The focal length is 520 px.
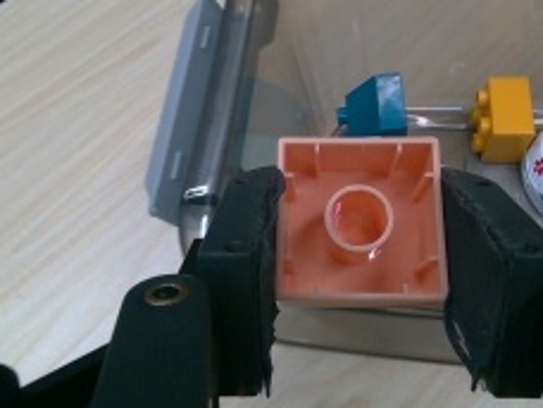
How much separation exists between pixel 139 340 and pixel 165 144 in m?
0.118

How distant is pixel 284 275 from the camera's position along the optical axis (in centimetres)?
10.3

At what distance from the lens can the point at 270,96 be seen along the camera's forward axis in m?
0.191

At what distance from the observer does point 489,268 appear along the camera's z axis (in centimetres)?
7.8

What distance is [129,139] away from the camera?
12.40 inches

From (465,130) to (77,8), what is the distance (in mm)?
274

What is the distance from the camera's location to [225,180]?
0.150 metres

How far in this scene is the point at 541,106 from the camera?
27.1 centimetres

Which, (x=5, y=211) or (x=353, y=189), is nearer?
(x=353, y=189)

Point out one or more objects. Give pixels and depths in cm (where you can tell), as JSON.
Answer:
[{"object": "orange building block", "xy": [358, 220], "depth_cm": 11.2}, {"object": "teal block", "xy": [377, 106], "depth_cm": 24.9}, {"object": "clear plastic bin", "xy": [203, 103]}, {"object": "yellow-orange block", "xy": [503, 118], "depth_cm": 23.5}]

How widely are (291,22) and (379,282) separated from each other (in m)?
0.141

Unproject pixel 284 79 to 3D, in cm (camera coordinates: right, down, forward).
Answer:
(0.6, -5.0, 20.8)

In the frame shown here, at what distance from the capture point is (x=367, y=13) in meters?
0.315

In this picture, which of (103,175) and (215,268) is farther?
(103,175)

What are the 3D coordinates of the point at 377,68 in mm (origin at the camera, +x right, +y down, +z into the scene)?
(63, -80, 298)

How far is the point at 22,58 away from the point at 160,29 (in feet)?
0.316

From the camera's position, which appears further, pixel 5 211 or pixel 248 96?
pixel 5 211

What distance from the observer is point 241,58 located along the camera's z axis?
165mm
